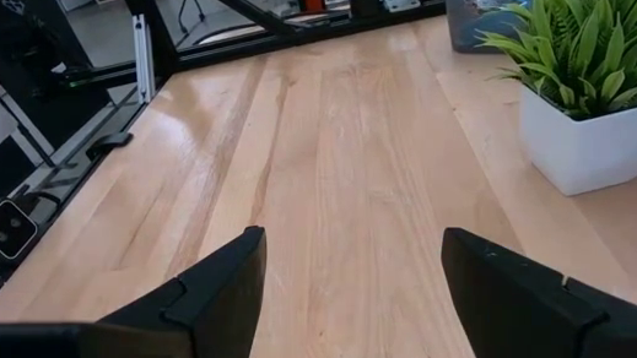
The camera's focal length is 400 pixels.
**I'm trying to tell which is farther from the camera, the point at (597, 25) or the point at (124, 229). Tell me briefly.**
The point at (124, 229), it's more distant.

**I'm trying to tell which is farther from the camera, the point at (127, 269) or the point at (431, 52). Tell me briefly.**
The point at (431, 52), it's more distant.

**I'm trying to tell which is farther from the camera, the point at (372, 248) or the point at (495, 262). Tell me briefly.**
The point at (372, 248), it's more distant.

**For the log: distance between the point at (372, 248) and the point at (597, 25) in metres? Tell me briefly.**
About 0.188m apart.

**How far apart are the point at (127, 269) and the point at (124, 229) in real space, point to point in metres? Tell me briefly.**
Straight line: 0.057m.

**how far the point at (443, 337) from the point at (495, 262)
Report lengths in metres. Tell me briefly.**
I get 0.160m.

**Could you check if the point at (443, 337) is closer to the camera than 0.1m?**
No.

